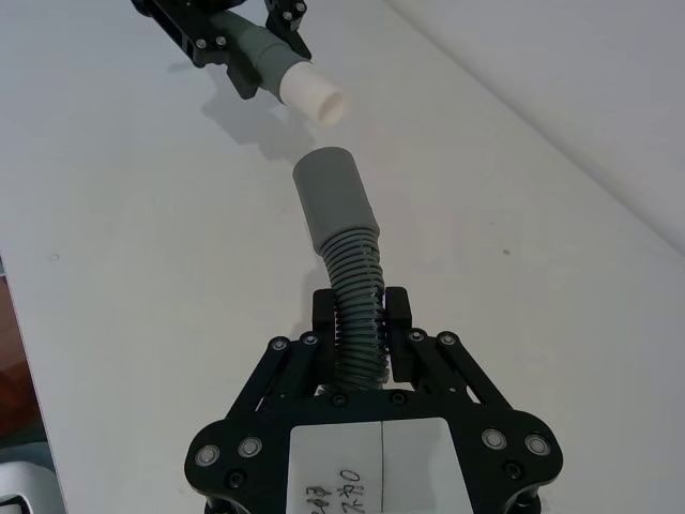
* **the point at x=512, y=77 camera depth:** 43.4 cm.
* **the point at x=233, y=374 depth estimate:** 24.5 cm.
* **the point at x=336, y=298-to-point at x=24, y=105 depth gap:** 18.4 cm.
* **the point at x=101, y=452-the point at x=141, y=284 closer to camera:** The point at x=101, y=452.
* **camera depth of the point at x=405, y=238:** 31.3 cm.
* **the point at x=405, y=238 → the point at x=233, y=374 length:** 15.3 cm.
